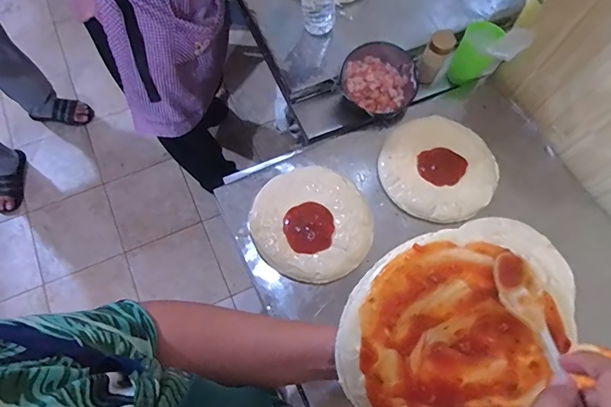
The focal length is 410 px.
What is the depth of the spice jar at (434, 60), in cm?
81.5
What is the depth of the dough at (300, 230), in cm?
69.9
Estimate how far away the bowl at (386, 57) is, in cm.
79.6
